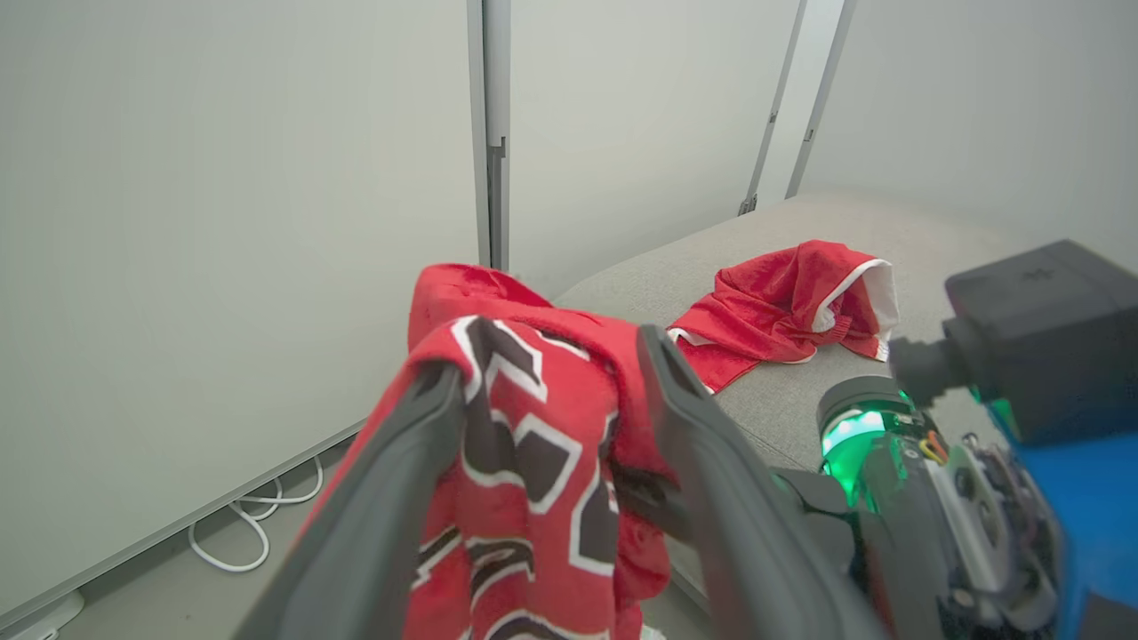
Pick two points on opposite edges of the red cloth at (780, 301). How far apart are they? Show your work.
Real size ≈ 12.2 cm
Opposite edges: (771, 253), (792, 361)
Apparent size = √((792 − 771)² + (361 − 253)²) = 110 px
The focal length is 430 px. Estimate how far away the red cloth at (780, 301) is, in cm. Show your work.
Depth = focal length × real size ÷ apparent size = 430 × 12.2 ÷ 110 = 47.7 cm
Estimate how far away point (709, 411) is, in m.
0.08
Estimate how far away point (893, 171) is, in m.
1.18
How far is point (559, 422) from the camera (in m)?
0.10
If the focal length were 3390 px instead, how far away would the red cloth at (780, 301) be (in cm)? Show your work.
Depth = focal length × real size ÷ apparent size = 3390 × 12.2 ÷ 110 = 376.0 cm
